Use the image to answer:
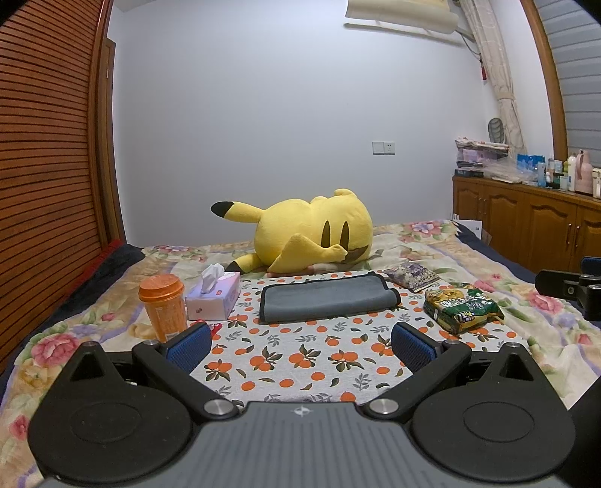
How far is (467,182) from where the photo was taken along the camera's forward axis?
1.759m

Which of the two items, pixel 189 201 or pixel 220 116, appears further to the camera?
pixel 189 201

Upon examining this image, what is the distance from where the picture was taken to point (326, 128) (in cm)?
178.4

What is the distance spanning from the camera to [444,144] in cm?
185.0

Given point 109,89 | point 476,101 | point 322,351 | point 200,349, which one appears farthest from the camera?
point 476,101

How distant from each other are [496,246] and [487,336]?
1441 millimetres

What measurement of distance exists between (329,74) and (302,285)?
5.516 feet

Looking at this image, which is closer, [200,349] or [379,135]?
[200,349]

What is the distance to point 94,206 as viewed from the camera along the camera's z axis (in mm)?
821

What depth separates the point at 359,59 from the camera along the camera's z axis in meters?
1.627

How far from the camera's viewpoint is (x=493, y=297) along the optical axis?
594 millimetres

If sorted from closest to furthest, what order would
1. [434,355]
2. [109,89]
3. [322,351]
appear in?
[434,355] → [322,351] → [109,89]

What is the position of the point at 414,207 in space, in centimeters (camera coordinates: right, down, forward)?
(84.6, -40.5, 199.6)

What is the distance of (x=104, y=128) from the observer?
1.469 meters

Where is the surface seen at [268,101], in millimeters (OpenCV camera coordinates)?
(-244, -1093, 1692)

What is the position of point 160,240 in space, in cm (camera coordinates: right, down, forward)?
(-109.1, -15.1, 192.5)

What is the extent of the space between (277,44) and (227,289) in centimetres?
186.4

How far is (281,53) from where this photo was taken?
1.580 m

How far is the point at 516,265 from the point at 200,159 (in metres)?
1.927

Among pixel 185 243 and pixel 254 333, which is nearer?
pixel 254 333

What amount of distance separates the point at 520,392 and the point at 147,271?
99.5 centimetres

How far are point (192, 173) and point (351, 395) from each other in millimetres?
1862

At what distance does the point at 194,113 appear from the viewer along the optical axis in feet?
5.454
